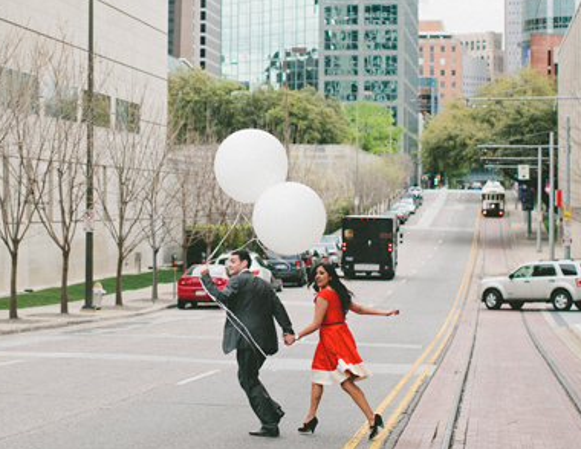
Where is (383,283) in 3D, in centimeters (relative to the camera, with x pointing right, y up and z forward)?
(420, -269, 4551)

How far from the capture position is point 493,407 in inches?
511

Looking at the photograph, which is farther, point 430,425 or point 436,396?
point 436,396

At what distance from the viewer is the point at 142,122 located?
4695cm

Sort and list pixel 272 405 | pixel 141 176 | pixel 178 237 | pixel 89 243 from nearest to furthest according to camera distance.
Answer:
1. pixel 272 405
2. pixel 89 243
3. pixel 141 176
4. pixel 178 237

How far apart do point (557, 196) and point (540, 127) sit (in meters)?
19.6

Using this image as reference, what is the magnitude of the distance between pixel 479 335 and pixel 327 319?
1549 centimetres

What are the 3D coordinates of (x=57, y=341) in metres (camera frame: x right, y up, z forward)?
(-5.03, -2.53, 20.74)

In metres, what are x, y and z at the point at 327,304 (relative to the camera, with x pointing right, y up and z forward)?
(0.36, -0.78, 9.58)

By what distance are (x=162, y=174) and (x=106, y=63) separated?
28.1ft

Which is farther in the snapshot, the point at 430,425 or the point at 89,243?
the point at 89,243

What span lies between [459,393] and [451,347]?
729 cm

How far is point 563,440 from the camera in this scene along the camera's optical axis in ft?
35.0

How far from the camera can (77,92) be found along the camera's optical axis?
30310 millimetres

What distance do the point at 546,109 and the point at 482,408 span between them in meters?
69.7

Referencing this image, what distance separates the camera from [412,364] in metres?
17.7

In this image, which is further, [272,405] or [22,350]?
[22,350]

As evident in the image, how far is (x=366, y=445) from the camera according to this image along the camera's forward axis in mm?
9942

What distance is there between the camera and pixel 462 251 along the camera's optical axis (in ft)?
217

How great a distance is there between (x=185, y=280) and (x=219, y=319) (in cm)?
420

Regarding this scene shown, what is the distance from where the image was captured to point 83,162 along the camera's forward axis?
31.3 meters

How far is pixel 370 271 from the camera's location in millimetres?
47092

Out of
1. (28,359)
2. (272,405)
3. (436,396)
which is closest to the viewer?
(272,405)
